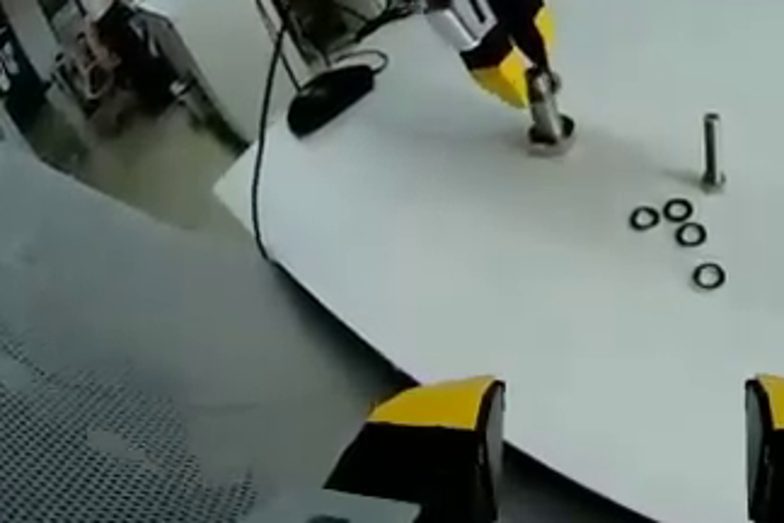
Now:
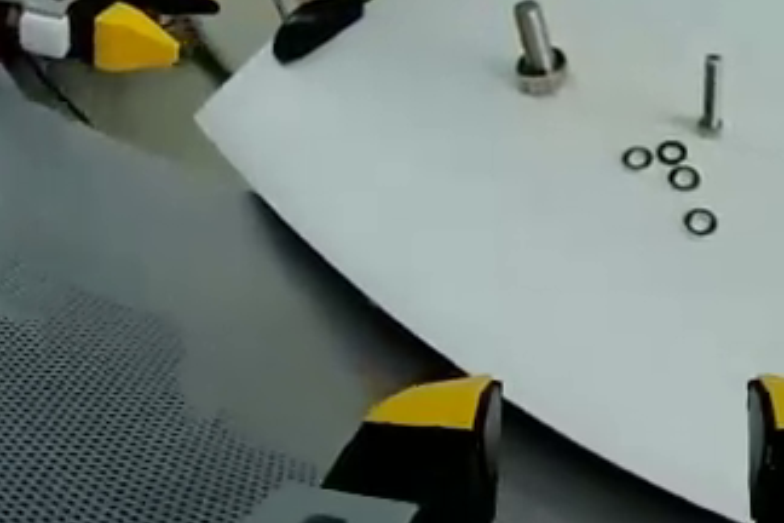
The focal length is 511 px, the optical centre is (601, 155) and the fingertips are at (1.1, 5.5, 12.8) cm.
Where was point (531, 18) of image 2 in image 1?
[539, 87]
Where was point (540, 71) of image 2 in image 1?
[551, 139]
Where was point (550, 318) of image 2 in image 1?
[563, 373]
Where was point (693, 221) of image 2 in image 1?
[701, 276]
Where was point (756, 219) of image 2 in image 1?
[763, 265]
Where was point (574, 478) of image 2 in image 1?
[587, 522]
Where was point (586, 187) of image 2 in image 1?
[596, 248]
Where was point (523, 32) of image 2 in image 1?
[533, 102]
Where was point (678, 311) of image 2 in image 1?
[688, 361]
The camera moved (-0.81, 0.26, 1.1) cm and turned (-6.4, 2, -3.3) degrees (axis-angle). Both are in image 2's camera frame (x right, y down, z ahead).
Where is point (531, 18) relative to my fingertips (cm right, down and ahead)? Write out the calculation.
Match in image 1: (539, 87)
Lens distortion: too large to triangulate
Estimated depth ≈ 32.7 cm
Right of the camera ≈ -4.7 cm
Down from the camera ≈ -9.1 cm
Offset = (right, down, depth) - fingertips = (-4.7, -9.1, 32.7) - (1.1, 5.5, 12.8) = (-5.8, -14.6, 19.9) cm
Would the fingertips close on that exact spot? no
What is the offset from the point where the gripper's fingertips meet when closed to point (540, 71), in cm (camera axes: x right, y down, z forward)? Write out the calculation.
Match in image 1: (551, 139)
Lens distortion: small
Corrected for the turn = (551, 139) rotated by (6.4, -2, 3.3) degrees = (535, 78)
Shift in y = 78 - 71 = 7 px, too small to triangulate
Estimated depth ≈ 36.0 cm
Right of the camera = (x - centre x) · depth / focal length = (540 - 601) · 36.0 / 511 = -4.3 cm
Down from the camera = (y - centre y) · depth / focal length = (71 - 155) · 36.0 / 511 = -5.9 cm
Offset = (right, down, depth) - fingertips = (-4.3, -5.9, 36.0) - (1.1, 5.5, 12.8) = (-5.4, -11.4, 23.2) cm
Would the fingertips close on that exact spot? no
